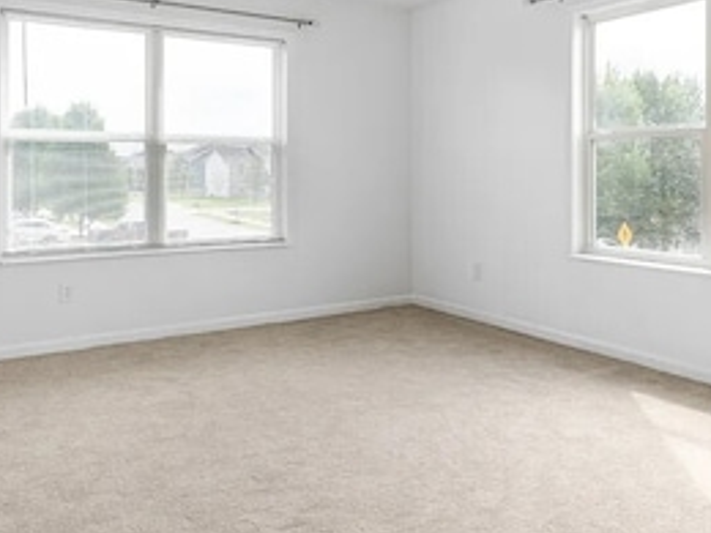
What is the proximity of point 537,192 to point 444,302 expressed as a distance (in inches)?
53.7

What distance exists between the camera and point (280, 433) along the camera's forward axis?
3434 millimetres

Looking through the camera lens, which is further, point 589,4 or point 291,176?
point 291,176

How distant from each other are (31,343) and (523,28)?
368cm

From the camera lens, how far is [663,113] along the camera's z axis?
13.4 feet

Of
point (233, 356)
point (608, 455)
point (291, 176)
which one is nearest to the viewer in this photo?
point (608, 455)

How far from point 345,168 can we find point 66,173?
197cm

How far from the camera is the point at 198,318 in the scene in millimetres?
5457

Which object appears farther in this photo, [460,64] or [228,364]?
[460,64]

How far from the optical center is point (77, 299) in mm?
5053

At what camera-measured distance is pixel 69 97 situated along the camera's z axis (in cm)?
493

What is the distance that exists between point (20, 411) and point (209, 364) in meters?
1.03

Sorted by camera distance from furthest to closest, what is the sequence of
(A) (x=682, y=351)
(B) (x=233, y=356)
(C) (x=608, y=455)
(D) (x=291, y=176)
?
1. (D) (x=291, y=176)
2. (B) (x=233, y=356)
3. (A) (x=682, y=351)
4. (C) (x=608, y=455)

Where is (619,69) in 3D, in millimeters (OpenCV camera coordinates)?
(1603, -1195, 4339)

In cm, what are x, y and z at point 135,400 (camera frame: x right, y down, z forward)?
(-104, 62, 396)

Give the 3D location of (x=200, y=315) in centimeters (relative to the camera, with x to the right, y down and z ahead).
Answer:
(-103, 30, 547)

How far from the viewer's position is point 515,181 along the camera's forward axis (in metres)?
5.08

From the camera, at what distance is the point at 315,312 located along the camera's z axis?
5886mm

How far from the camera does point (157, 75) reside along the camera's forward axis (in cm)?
515

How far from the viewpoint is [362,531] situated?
2.50 metres

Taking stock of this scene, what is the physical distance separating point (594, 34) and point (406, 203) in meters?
2.21

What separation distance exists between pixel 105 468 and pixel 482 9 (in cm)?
380

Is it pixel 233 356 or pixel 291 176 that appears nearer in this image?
pixel 233 356
